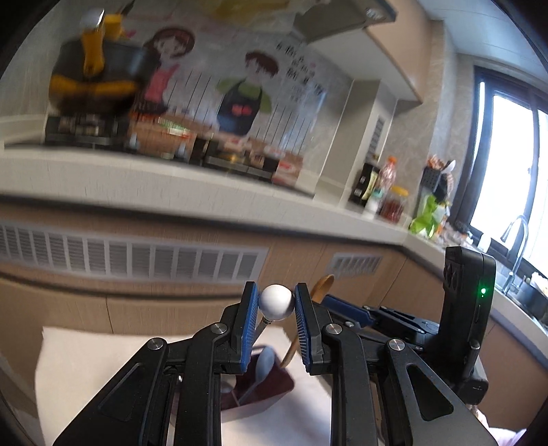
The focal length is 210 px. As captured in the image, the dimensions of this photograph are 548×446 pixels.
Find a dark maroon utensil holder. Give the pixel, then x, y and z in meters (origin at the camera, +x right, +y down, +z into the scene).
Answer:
(274, 388), at (0.000, 0.243, 0.264)

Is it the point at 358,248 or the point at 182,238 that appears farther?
the point at 358,248

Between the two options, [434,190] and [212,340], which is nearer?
[212,340]

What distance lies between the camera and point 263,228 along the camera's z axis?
1.188ft

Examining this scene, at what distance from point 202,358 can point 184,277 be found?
0.295 metres

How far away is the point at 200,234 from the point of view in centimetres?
30.7

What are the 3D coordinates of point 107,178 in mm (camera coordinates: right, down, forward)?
(-195, -62, 183)

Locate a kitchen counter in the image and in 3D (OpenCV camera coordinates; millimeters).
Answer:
(171, 185), at (-126, -57, 232)

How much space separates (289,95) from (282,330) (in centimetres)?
92.5

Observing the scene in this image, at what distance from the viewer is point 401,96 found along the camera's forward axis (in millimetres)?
823

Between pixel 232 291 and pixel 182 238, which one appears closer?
pixel 182 238

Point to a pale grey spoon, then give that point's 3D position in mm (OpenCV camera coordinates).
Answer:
(265, 360), at (-13, 196, 279)

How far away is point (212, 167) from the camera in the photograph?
0.446m

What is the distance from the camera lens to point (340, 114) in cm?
98.3

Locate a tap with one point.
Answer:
[518, 262]

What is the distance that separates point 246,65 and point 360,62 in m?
0.539

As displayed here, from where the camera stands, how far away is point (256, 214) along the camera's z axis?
0.313 m

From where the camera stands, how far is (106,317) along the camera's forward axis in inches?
10.65

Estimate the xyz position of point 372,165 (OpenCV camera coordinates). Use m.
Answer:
(0.450, -0.305, 0.867)

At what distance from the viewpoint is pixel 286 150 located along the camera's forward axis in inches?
36.91

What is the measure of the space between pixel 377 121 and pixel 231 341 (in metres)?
1.144
